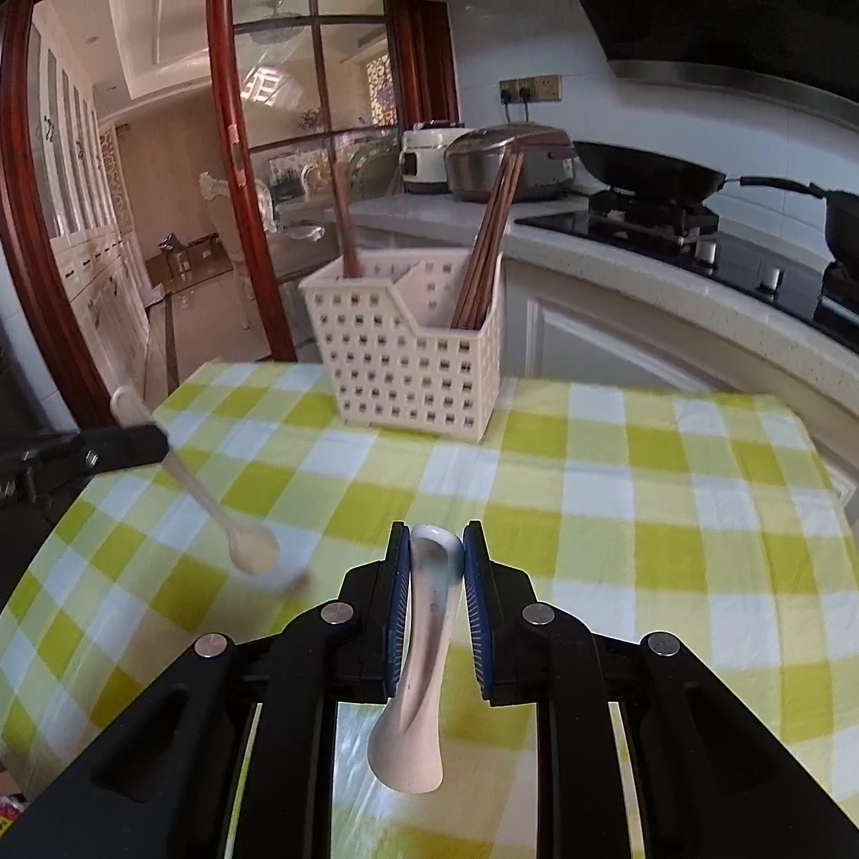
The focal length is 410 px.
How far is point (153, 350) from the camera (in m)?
2.577
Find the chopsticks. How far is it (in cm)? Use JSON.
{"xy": [487, 248], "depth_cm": 30.3}
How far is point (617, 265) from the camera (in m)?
0.455
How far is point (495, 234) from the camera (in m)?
0.296
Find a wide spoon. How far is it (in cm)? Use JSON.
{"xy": [421, 668], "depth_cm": 12.0}
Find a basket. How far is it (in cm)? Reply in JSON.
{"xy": [406, 360], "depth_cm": 32.5}
